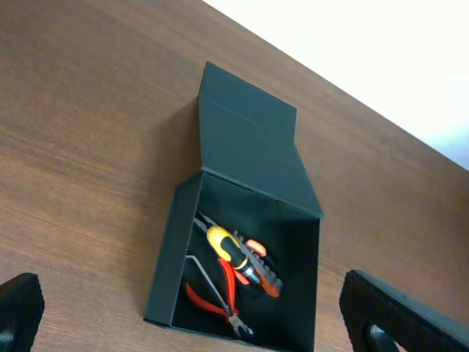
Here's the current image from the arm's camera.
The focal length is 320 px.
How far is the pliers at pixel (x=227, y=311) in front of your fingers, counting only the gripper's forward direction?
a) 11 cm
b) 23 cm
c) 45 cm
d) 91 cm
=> b) 23 cm
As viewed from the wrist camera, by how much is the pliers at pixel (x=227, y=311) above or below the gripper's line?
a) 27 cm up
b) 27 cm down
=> b) 27 cm down
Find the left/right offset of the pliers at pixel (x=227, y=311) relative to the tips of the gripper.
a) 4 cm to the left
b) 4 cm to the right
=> b) 4 cm to the right
